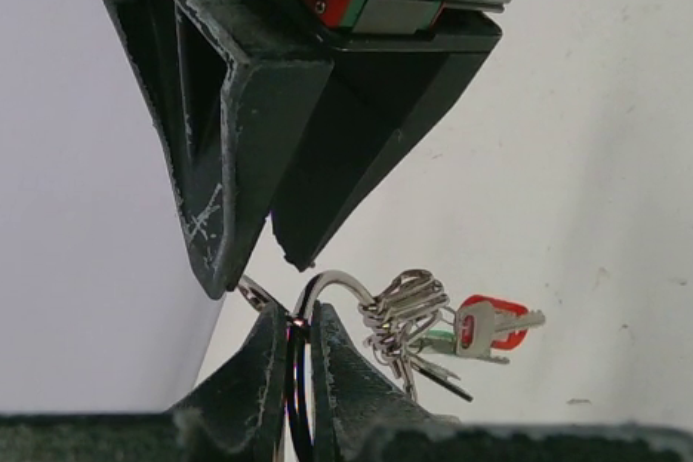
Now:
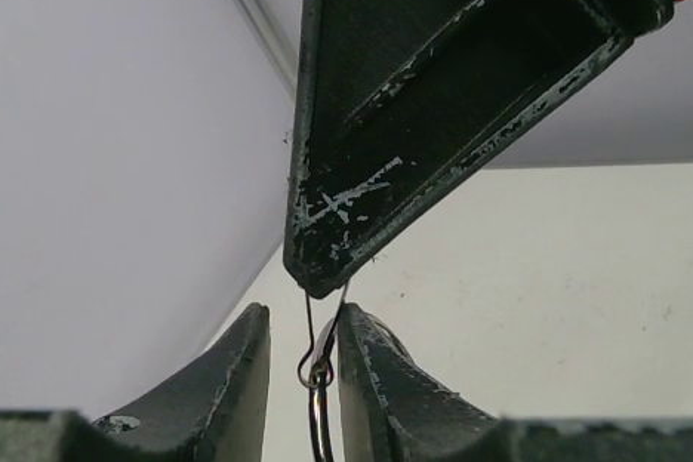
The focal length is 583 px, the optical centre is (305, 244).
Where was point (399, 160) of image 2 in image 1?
moved
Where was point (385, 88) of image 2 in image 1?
moved
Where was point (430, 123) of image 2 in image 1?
moved
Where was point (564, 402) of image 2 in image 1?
[642, 156]
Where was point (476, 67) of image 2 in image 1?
moved
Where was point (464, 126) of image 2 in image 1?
moved
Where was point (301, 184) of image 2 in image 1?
moved
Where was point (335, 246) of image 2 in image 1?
moved
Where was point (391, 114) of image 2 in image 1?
moved
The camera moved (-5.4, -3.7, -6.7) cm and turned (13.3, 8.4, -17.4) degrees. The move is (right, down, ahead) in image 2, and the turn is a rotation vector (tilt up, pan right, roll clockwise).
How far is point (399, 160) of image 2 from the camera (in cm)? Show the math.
Match in image 1: it moved, so can't triangulate
Depth by eye ≈ 12.5 cm
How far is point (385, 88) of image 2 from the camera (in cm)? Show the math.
Match in image 1: it moved, so can't triangulate
Depth by eye ≈ 12.2 cm
